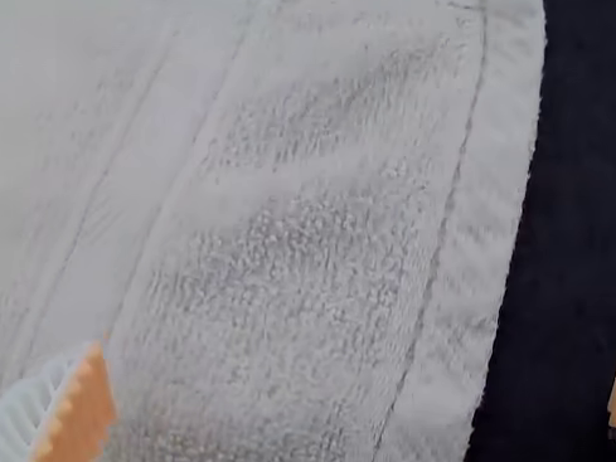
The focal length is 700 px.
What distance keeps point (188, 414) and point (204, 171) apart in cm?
5.4

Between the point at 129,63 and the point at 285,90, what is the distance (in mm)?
47

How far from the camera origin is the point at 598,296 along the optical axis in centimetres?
12.5

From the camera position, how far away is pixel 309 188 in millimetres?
144

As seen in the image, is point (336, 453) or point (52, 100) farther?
point (52, 100)

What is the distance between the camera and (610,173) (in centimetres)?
13.6

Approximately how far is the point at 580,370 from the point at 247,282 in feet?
0.22

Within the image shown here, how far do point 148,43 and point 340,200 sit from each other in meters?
0.08

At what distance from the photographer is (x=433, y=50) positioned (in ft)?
0.51

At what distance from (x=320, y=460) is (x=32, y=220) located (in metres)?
0.09

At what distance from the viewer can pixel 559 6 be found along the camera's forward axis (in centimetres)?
15.8

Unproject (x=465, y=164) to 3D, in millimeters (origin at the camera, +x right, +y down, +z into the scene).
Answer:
(33, -14, 141)

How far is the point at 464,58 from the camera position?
154 millimetres

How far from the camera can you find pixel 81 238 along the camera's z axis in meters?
0.15

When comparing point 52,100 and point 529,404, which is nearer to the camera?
point 529,404

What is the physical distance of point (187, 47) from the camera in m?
0.17

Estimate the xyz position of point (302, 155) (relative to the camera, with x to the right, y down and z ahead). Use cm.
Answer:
(-0.1, -1.6, 14.8)

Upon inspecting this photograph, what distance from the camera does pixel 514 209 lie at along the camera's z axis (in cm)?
13.6

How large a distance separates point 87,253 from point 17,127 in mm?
50

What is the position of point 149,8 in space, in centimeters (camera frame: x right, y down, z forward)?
(-4.6, -6.3, 18.3)
